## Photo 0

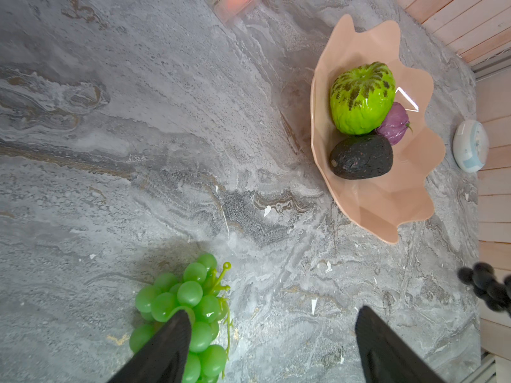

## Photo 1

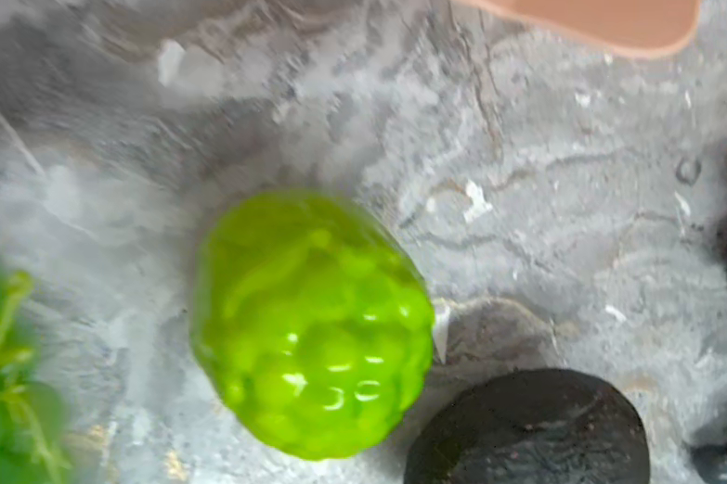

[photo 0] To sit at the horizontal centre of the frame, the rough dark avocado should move left.
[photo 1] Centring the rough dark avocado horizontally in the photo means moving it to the left.
